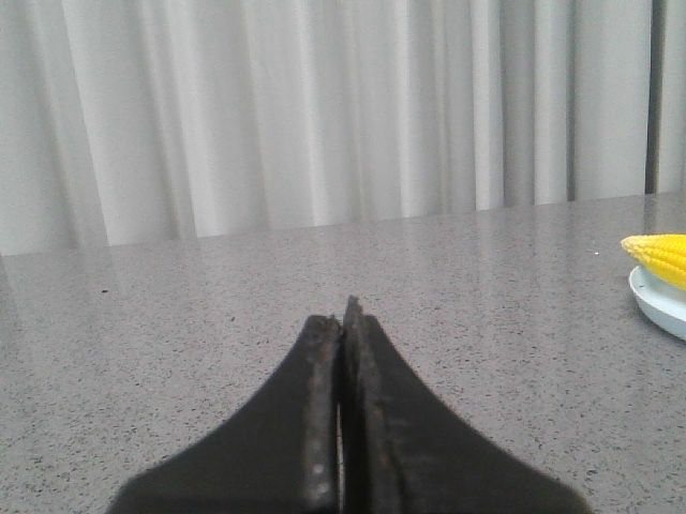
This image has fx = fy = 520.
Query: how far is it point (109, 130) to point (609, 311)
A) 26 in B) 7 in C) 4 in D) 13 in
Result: A
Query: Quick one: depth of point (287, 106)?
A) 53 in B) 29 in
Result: B
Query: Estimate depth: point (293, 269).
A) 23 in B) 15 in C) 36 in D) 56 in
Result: A
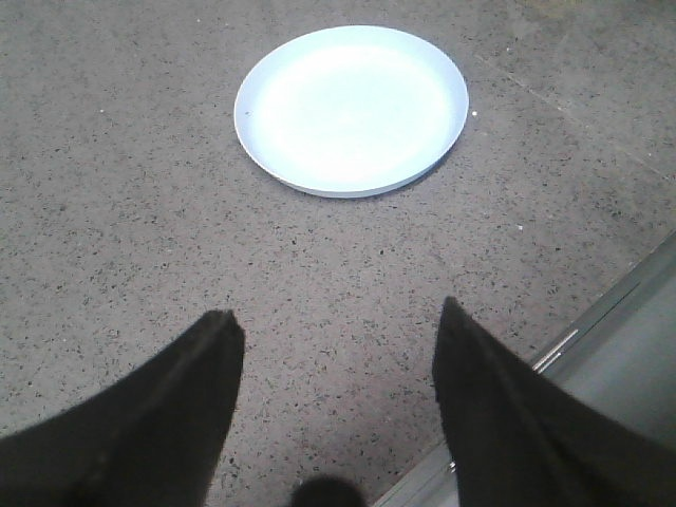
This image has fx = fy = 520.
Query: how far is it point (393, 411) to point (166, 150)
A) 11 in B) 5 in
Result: A
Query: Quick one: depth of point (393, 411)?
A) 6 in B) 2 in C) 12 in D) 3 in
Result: C
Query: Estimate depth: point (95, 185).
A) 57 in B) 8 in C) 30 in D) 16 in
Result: D
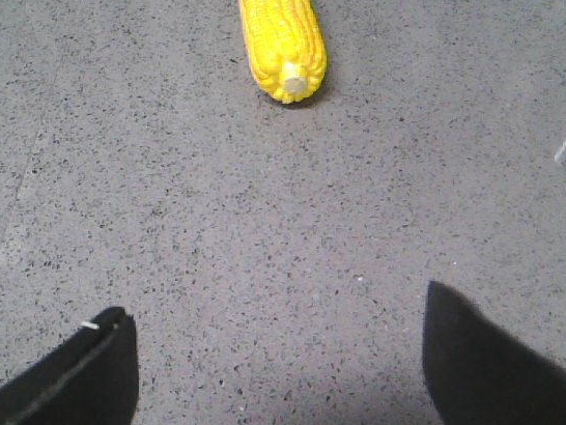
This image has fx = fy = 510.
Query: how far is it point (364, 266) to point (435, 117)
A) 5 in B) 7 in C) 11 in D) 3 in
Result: A
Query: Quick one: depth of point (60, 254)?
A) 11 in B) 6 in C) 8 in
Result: A
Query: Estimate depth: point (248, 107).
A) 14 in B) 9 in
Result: A
